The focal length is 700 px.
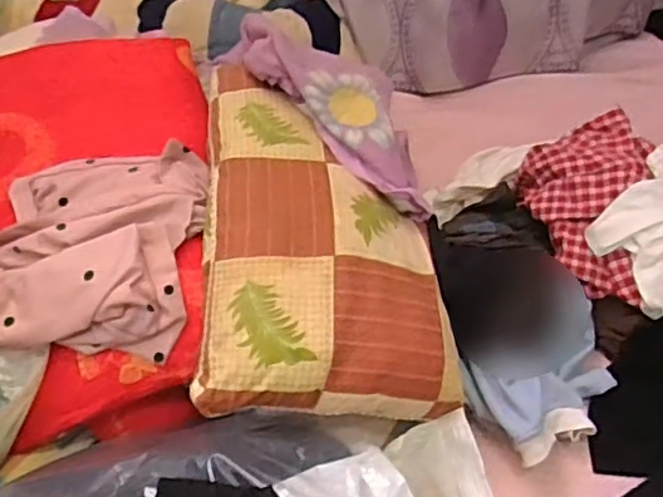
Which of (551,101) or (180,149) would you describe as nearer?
(180,149)

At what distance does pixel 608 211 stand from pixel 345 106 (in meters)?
0.41

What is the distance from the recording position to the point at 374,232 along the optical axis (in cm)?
89.4

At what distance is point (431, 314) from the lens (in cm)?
87.4

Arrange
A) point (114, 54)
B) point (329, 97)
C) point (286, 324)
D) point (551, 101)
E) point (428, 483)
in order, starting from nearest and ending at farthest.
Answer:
point (286, 324) → point (428, 483) → point (329, 97) → point (114, 54) → point (551, 101)

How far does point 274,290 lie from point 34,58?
62.9 cm

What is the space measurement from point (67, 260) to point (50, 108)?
1.146 feet

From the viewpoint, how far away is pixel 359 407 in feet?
2.73

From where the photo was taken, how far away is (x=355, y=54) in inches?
57.99

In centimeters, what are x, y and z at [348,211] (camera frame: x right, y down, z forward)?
(2.2, -4.8, 89.5)

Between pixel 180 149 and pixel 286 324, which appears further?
pixel 180 149

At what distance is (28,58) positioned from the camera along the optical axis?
1.12 m

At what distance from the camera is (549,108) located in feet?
4.67

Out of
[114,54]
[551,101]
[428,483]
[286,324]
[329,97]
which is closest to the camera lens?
[286,324]

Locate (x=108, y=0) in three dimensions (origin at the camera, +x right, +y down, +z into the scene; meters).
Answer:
(-0.465, -0.518, 1.454)

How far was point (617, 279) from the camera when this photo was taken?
1.00 metres

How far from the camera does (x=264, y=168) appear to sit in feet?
3.03

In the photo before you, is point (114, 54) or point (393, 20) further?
point (393, 20)

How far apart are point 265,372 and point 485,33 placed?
35.75 inches

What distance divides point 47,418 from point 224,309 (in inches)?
11.42

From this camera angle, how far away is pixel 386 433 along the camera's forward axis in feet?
3.05

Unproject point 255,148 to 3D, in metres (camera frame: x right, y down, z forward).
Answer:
(-0.104, -0.137, 0.953)

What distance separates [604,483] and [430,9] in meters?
0.94
